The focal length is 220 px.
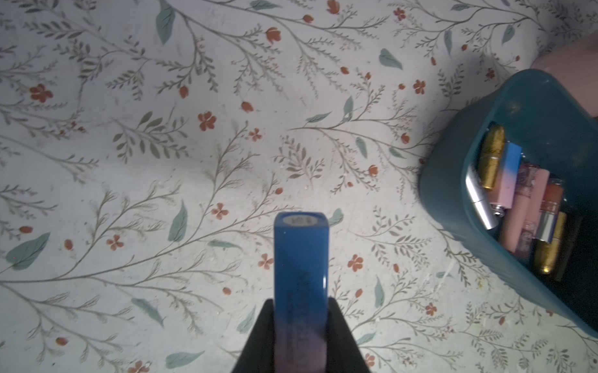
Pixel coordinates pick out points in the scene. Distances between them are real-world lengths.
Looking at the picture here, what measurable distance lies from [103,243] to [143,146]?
8.3 centimetres

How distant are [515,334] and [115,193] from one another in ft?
1.51

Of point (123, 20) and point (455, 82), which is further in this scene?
point (455, 82)

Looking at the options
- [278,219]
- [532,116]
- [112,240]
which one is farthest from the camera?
[532,116]

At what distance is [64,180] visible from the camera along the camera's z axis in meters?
0.18

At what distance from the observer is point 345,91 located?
23.3 centimetres

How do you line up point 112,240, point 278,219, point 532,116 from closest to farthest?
point 278,219, point 112,240, point 532,116

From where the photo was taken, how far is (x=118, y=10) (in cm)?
19.0

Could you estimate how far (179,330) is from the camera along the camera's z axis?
190 millimetres

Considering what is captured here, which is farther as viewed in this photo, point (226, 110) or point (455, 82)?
point (455, 82)

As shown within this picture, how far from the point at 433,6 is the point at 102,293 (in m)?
0.44

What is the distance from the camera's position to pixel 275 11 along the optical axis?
0.720ft

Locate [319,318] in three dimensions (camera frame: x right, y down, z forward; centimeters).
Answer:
(0.7, 4.3, 7.6)

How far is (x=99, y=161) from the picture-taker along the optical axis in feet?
0.60

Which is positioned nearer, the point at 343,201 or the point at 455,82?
the point at 343,201

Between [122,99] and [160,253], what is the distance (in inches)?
5.08

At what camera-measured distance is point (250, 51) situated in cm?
21.3

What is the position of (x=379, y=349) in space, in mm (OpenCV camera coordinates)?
(84, 161, 230)

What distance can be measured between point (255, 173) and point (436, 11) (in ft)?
0.92

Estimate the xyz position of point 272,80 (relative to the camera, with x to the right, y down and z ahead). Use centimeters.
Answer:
(-2.7, -9.8, 21.7)

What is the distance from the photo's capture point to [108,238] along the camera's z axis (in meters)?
0.18

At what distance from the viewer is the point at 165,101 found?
0.20 m

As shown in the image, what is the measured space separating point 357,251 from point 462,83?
0.23m
